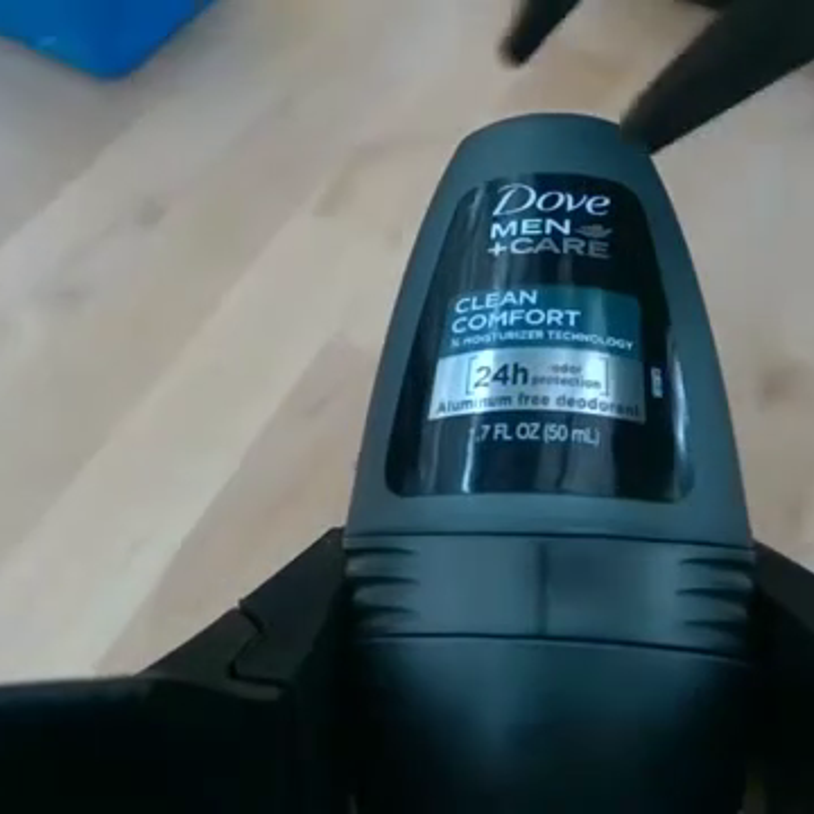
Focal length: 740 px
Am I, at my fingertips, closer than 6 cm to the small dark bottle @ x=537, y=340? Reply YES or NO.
YES
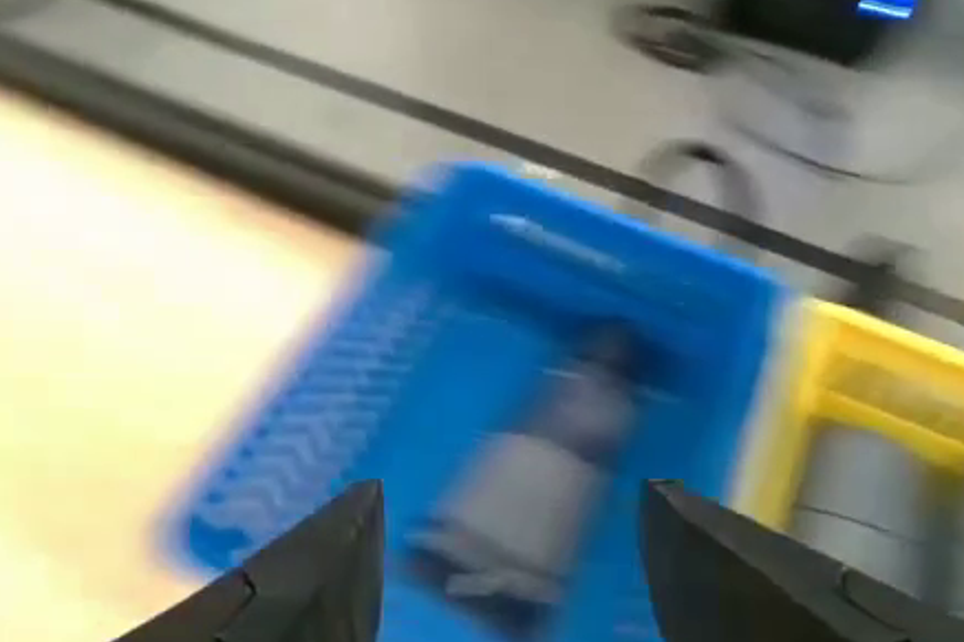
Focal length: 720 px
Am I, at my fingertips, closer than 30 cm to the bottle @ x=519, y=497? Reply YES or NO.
YES
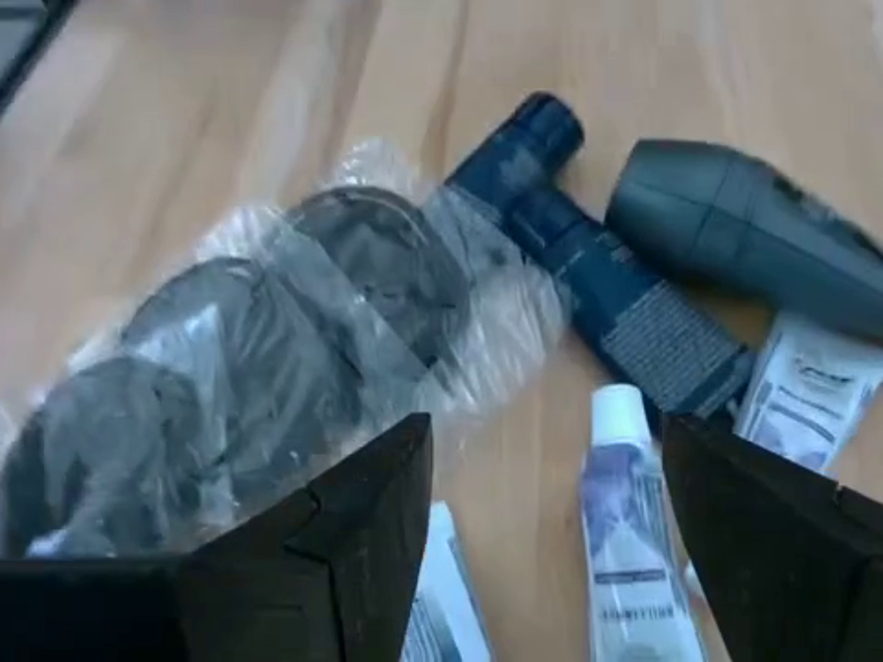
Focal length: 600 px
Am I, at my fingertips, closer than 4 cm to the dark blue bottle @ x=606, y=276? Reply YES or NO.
NO
